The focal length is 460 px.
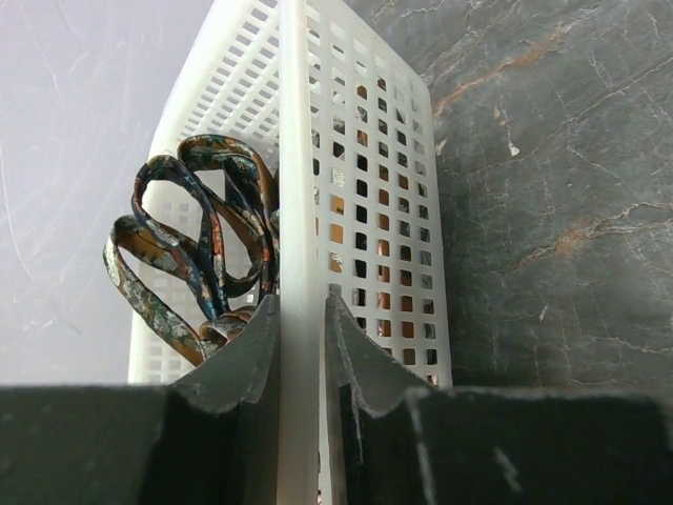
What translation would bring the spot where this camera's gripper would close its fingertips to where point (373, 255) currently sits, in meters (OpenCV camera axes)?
(0.026, -0.016, 0.043)

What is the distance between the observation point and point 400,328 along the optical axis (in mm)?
204

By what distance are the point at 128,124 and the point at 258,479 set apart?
0.406 meters

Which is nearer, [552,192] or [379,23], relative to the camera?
[552,192]

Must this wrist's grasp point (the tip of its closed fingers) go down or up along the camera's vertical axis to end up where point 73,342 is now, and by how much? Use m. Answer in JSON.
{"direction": "down", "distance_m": 0.063}

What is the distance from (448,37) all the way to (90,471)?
302mm

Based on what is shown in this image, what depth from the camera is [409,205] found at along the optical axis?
0.221m

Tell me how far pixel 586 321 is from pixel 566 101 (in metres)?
0.105

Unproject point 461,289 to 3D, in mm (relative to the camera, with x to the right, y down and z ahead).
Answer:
(69, 21, 258)

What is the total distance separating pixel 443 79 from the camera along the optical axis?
0.920 feet

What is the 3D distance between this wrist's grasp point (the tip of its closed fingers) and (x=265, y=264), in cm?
7.0

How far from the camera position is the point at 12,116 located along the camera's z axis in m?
0.342

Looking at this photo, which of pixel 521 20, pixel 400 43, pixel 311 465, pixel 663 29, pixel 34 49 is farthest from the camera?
pixel 34 49

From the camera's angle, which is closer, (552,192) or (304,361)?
(304,361)

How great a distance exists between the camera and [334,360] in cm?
9.4

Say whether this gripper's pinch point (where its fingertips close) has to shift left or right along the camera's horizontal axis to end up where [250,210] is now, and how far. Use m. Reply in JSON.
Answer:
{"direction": "left", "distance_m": 0.031}

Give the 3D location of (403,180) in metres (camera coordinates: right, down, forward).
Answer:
(0.032, -0.035, 0.222)

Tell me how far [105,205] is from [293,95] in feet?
1.048

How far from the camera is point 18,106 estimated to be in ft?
1.130

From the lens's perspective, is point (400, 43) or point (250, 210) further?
point (400, 43)

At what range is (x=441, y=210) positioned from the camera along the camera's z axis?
0.272m

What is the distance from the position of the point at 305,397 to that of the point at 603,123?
0.608ft

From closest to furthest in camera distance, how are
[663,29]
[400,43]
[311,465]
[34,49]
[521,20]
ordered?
[311,465], [663,29], [521,20], [400,43], [34,49]

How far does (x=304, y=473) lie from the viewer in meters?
0.113

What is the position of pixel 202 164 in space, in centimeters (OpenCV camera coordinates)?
(-7.0, -4.5, 23.1)

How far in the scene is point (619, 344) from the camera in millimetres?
199

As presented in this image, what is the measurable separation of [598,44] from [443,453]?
0.243 m
